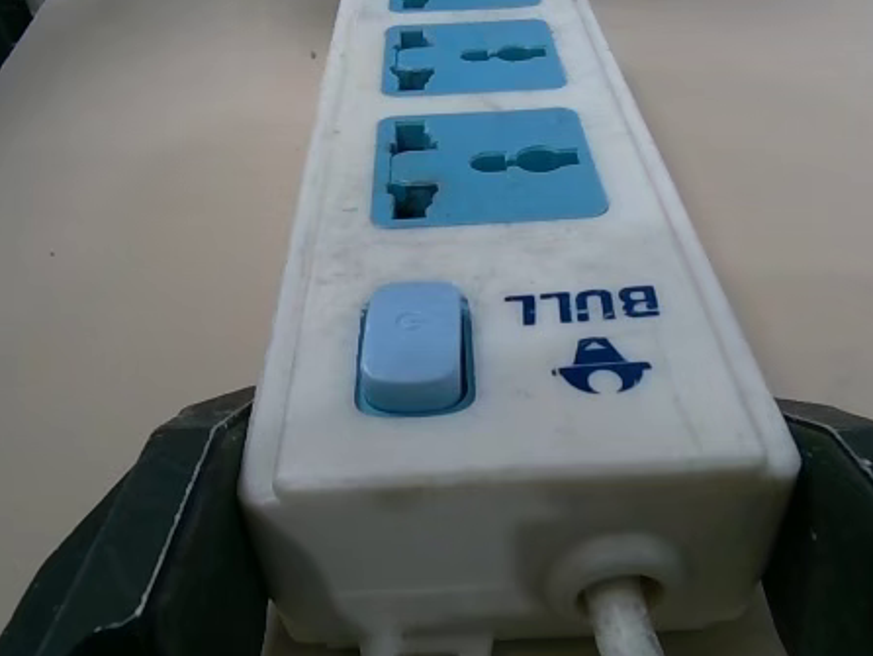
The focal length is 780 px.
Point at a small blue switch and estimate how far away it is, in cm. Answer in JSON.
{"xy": [410, 369], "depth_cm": 7.5}
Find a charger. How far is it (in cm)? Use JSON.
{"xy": [519, 435], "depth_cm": 7.3}
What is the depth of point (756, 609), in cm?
9.2
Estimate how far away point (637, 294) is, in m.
0.09
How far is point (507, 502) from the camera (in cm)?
7.2
